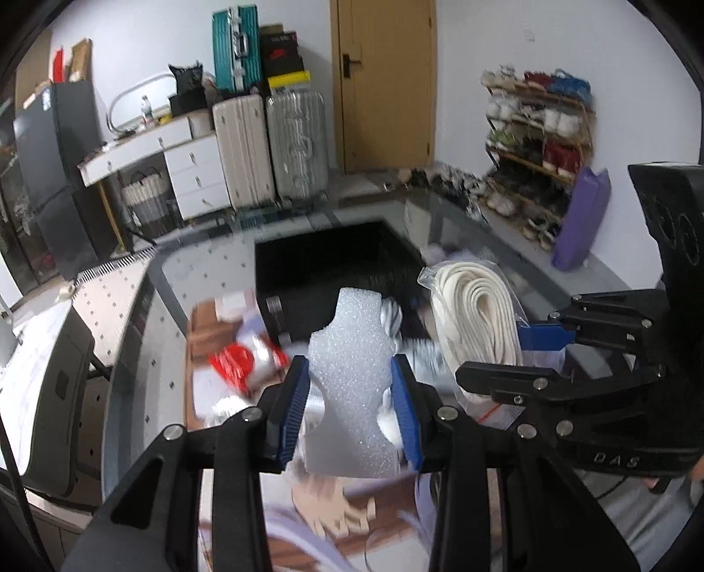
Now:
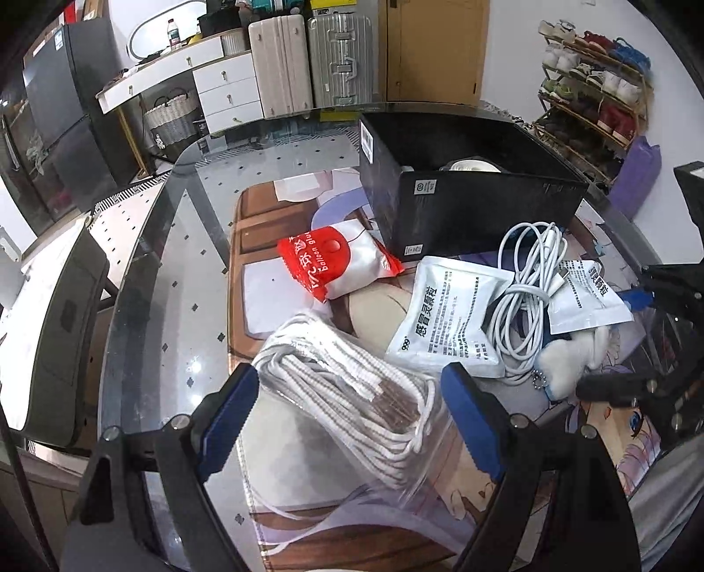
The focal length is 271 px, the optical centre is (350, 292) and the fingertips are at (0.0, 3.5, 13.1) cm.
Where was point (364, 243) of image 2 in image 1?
[263, 353]
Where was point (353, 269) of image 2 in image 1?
[258, 368]
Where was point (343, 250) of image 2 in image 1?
[249, 358]
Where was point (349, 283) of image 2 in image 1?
[259, 377]
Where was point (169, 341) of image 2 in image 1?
[150, 414]
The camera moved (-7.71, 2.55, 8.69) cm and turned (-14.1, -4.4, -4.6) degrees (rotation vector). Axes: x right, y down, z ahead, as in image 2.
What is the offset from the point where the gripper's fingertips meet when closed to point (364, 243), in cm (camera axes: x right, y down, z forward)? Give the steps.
Same point in image 1: (263, 353)
Lens distortion: too large to triangulate
Depth by eye ≈ 17.5 cm
Right of the camera = (x - centre x) * depth / focal length = (364 - 350) * 17.5 / 271 = 0.9 cm
Down from the camera = (y - centre y) * depth / focal length = (243 - 292) * 17.5 / 271 = -3.2 cm
Offset = (right, down, depth) - fingertips = (0.9, -3.2, 17.5) - (0.0, 3.5, 13.1) = (0.9, -6.7, 4.4) cm
Would the fingertips close on that exact spot? no
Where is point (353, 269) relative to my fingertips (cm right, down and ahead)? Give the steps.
Same point in image 1: (258, 368)
Lens distortion: too large to triangulate
Depth by eye ≈ 16.5 cm
Right of the camera = (x - centre x) * depth / focal length = (353 - 350) * 16.5 / 271 = 0.2 cm
Down from the camera = (y - centre y) * depth / focal length = (269 - 292) * 16.5 / 271 = -1.4 cm
Offset = (right, down, depth) - fingertips = (0.2, -1.4, 16.5) - (0.0, 3.5, 13.1) = (0.2, -4.9, 3.4) cm
Would the fingertips close on that exact spot? no
